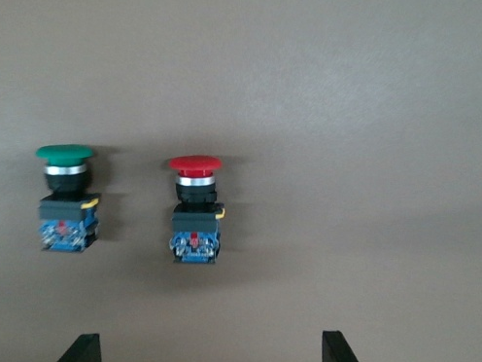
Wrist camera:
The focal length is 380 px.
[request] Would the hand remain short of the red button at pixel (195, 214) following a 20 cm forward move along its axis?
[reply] no
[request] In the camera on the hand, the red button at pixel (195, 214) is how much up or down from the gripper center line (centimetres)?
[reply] up: 3.7 cm
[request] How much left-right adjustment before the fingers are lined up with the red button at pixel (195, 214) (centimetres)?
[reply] left: 1.8 cm
